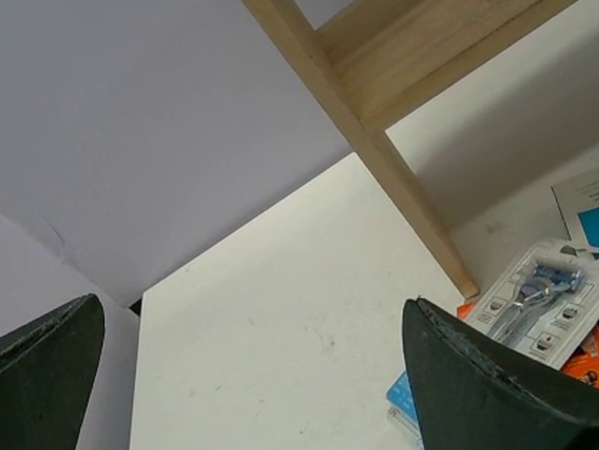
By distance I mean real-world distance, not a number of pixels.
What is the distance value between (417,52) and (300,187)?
40.3cm

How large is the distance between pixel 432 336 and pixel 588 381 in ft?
0.966

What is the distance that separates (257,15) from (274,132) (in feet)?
1.312

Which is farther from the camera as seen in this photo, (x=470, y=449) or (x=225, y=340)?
(x=225, y=340)

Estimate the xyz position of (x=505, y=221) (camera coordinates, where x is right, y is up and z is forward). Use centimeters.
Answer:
(19.6, 0.3, 54.6)

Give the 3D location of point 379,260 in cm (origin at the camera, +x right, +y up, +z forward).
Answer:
(8.5, -3.8, 61.2)

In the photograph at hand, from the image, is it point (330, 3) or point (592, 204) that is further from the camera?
point (330, 3)

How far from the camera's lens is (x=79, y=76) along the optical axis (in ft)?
2.150

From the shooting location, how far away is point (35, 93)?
0.658 meters

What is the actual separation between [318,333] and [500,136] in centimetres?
29.0

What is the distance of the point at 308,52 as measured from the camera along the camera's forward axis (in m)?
0.368

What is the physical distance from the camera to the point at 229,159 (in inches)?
29.70

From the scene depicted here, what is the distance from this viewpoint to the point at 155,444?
629 mm

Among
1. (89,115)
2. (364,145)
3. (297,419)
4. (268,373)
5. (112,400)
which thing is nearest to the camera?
(364,145)

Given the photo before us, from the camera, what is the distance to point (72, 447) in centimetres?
12.3

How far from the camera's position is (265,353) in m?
0.621

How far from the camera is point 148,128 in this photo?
2.323 ft

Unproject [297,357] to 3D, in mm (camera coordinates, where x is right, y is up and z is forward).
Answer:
(-3, -139, 588)

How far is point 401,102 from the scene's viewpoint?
0.387 meters

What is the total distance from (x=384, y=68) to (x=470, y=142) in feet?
0.861

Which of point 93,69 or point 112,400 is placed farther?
point 112,400

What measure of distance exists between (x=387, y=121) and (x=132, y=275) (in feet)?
1.869

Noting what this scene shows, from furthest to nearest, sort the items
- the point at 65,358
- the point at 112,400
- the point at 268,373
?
the point at 112,400, the point at 268,373, the point at 65,358
